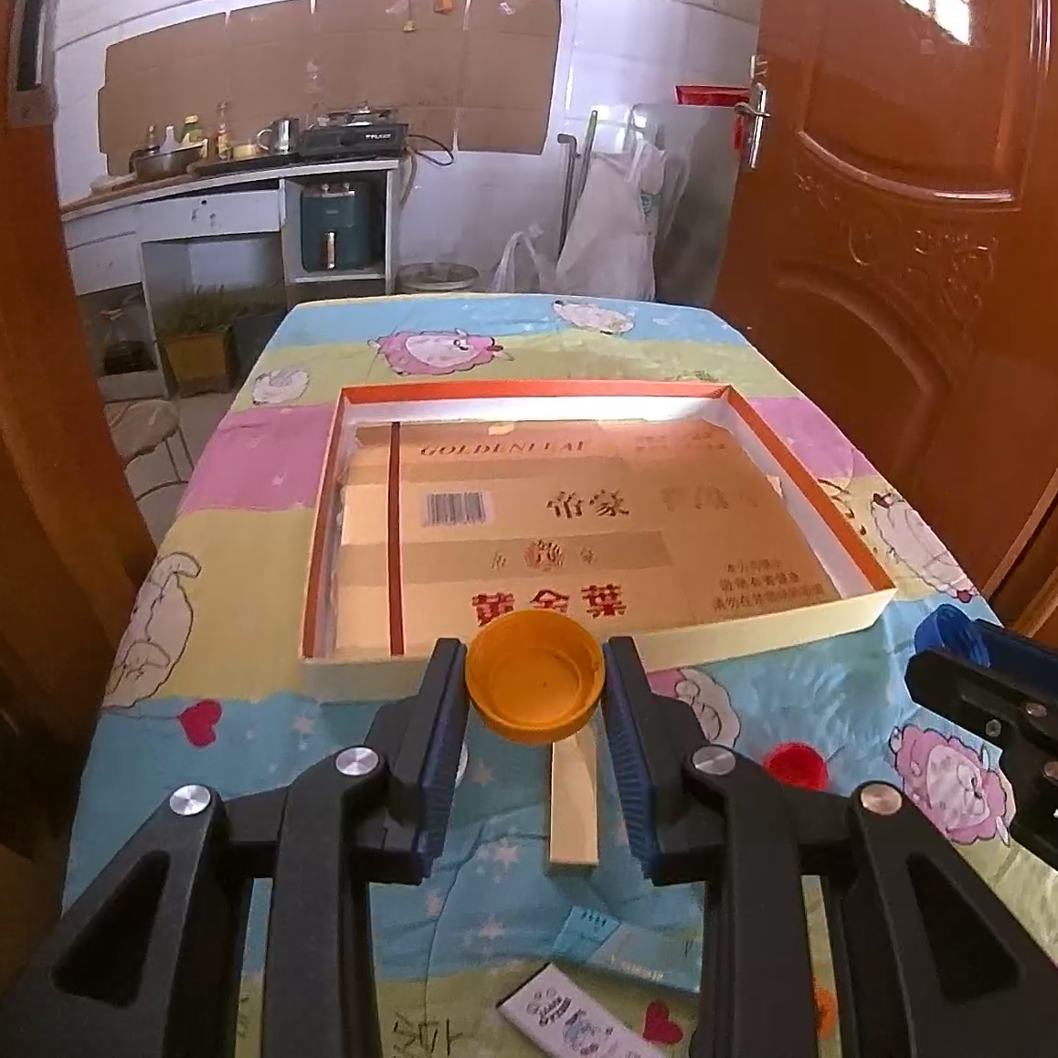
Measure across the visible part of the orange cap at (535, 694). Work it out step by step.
Actual size ≈ 2.9 cm
Endpoints: (535, 608), (535, 745)
Size in the image = 745 − 608 = 137 px
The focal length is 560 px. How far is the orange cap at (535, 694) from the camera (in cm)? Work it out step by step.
Depth = focal length × actual size / size in the image = 560 × 2.9 / 137 = 11.9 cm
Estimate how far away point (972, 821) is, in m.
0.18
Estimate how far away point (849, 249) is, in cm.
69.9
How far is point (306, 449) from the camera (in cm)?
36.1
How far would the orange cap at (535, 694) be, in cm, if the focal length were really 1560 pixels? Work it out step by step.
Depth = focal length × actual size / size in the image = 1560 × 2.9 / 137 = 33.0 cm
